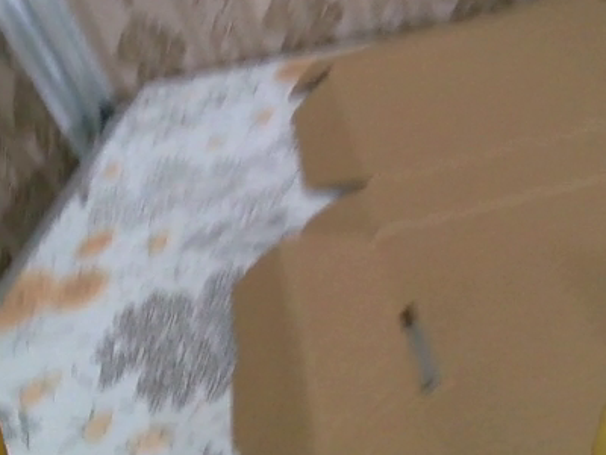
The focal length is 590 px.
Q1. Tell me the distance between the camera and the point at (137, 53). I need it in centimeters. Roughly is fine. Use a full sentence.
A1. The point at (137, 53) has a depth from the camera of 52 centimeters.

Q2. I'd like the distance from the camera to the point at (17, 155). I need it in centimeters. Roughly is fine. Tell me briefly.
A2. The depth of the point at (17, 155) is 48 centimeters.

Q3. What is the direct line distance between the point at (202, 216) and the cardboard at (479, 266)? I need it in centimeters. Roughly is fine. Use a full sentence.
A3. The actual distance between the point at (202, 216) and the cardboard at (479, 266) is close to 17 centimeters.

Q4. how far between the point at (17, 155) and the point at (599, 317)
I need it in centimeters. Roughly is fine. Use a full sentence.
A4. A straight line from the point at (17, 155) to the point at (599, 317) would be 44 centimeters long.

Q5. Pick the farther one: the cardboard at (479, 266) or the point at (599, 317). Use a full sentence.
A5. Between the cardboard at (479, 266) and the point at (599, 317), the greater distance from the camera belongs to the cardboard at (479, 266).

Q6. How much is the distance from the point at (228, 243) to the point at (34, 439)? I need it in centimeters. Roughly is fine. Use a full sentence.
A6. The vector from the point at (228, 243) to the point at (34, 439) has a length of 13 centimeters.

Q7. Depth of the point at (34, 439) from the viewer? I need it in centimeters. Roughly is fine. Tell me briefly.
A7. The point at (34, 439) is at a depth of 26 centimeters.

